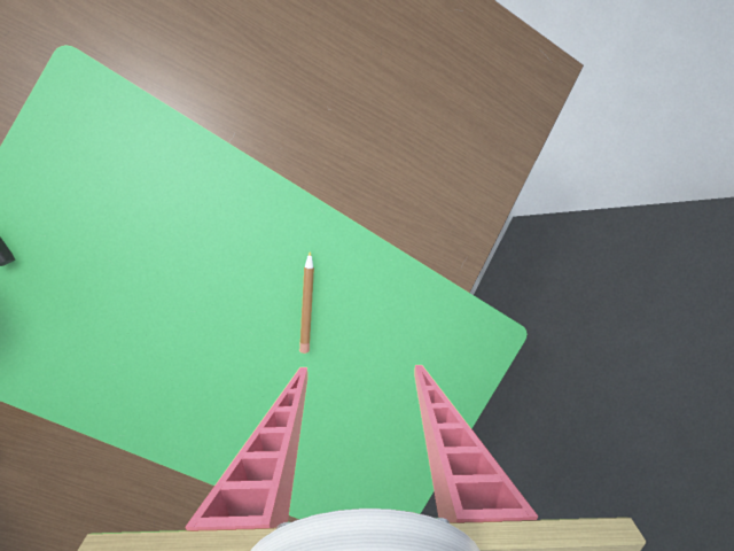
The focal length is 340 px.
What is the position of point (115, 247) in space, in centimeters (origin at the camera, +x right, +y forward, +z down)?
(-25.0, 33.6, -2.8)

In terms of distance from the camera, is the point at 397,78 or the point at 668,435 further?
the point at 668,435

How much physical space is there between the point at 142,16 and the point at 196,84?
2.84 inches

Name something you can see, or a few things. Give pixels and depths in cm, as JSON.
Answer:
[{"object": "pen", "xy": [306, 305], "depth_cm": 36.4}]

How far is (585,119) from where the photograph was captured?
1.06 m

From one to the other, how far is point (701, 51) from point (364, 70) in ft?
4.66

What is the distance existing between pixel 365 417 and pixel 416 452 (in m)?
0.08

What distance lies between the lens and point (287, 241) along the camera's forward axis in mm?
363

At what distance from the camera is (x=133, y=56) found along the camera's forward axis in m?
0.32

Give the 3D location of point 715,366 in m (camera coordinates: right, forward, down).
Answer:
(0.453, 0.440, 0.119)

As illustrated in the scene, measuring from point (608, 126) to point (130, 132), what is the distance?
4.252 feet

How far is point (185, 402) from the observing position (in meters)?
0.36

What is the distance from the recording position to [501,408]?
0.75 meters

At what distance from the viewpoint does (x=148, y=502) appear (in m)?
0.37

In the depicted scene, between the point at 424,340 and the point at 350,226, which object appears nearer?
the point at 350,226

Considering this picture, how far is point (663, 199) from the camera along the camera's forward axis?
114.6 centimetres

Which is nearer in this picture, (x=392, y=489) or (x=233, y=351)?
(x=233, y=351)

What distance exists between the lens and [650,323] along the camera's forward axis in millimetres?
538
